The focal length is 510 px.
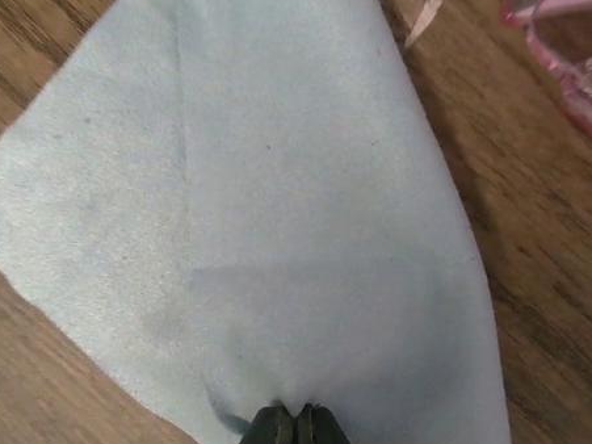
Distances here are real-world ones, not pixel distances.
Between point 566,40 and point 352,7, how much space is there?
0.120ft

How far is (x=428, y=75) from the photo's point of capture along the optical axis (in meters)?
0.10

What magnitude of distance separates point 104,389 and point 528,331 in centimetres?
9.0

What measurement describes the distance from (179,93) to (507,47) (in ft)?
0.21

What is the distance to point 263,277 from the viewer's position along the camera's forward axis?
0.10m

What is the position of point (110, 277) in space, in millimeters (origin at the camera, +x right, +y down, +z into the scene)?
(-39, 12, 106)

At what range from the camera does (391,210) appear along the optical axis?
100 mm

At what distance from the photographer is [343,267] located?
0.10 m

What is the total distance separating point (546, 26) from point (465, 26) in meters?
0.02

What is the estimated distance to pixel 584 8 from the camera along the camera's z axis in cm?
8.1

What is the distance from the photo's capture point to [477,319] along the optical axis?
10.0 cm

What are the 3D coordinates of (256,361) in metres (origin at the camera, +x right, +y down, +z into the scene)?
(-0.008, 0.029, 0.105)

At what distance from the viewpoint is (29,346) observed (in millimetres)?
109

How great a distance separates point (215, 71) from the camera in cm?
10.1

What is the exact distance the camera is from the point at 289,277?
4.07 inches

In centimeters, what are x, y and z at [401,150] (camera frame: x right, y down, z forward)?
(2.0, -1.3, 9.8)

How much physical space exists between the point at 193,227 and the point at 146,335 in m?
0.03
